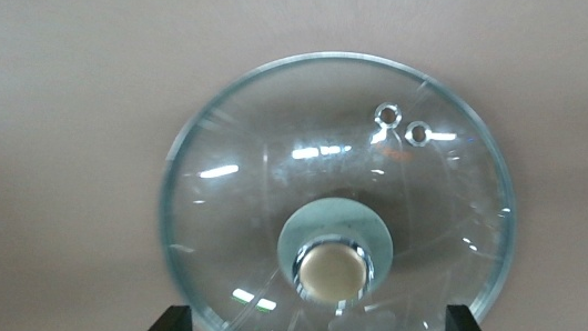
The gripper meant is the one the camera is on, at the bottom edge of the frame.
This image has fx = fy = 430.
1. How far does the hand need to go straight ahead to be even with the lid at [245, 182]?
Around 4.8 inches.
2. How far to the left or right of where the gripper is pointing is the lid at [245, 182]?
2.2 inches to the left.
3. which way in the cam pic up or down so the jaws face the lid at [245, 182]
Up.
